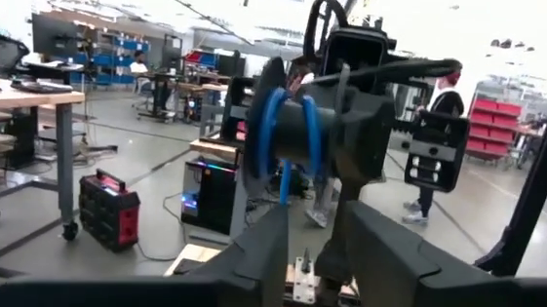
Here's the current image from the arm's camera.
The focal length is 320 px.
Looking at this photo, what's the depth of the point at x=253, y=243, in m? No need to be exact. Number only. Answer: 0.07
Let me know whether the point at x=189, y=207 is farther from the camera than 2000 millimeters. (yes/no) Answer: Yes.
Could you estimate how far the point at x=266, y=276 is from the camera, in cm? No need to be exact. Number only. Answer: 6
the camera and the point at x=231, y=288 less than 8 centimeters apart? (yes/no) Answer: Yes.
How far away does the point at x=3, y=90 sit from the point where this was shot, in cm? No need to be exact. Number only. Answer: 167
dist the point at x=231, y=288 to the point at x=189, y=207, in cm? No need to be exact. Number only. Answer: 279
